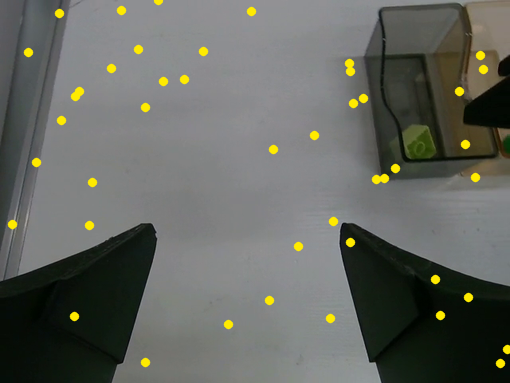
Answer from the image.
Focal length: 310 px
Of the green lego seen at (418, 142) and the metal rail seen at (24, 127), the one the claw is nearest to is the green lego.
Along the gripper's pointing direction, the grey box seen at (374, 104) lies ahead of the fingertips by 20.5 centimetres.
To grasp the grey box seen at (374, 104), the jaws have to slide right.
